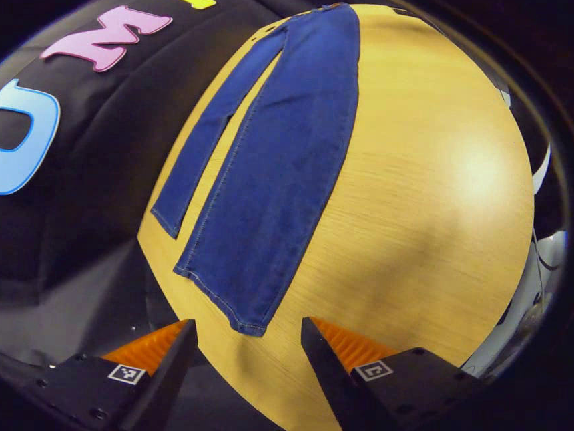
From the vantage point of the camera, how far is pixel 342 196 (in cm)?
18.6

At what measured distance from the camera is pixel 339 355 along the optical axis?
0.280ft

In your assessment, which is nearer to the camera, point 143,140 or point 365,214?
point 365,214

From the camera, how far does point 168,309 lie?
43.1 centimetres

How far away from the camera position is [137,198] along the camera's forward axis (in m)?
0.498

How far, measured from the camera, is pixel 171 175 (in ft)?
1.457

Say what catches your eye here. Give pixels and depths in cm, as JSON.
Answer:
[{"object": "wooden table", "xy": [421, 182], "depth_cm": 14.6}]

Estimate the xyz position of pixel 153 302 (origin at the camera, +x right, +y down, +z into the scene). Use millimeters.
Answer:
(-356, 272, 456)

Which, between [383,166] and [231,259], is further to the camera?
[231,259]

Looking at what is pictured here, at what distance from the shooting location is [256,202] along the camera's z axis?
0.242 m

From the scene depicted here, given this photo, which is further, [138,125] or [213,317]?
[138,125]

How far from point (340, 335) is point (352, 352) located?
2.2 cm

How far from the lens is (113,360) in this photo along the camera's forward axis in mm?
53

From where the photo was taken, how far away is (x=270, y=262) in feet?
0.675

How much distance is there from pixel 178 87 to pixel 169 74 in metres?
0.066

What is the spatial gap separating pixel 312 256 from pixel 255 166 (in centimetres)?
14.9

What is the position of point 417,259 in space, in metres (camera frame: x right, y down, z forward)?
(0.097, 0.034, 0.133)

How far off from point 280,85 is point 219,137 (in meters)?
0.156
